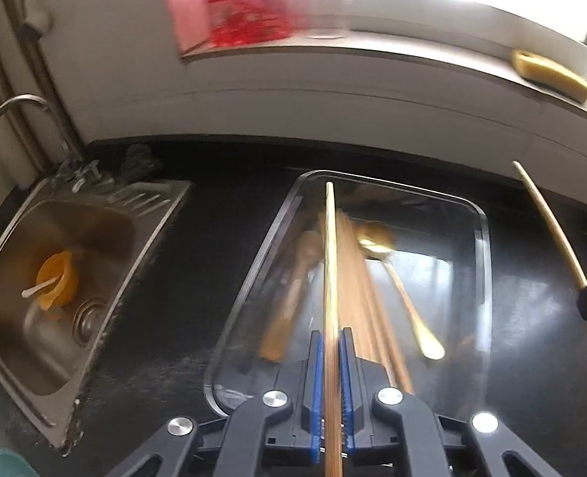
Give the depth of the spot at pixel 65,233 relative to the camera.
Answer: 21.7 inches
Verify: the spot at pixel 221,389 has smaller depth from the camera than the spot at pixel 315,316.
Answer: Yes
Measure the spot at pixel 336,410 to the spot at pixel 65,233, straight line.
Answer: 27.8 inches
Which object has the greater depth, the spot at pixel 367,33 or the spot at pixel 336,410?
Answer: The spot at pixel 367,33
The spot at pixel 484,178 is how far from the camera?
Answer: 13.1 inches
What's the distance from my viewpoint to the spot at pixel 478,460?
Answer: 1.8 inches
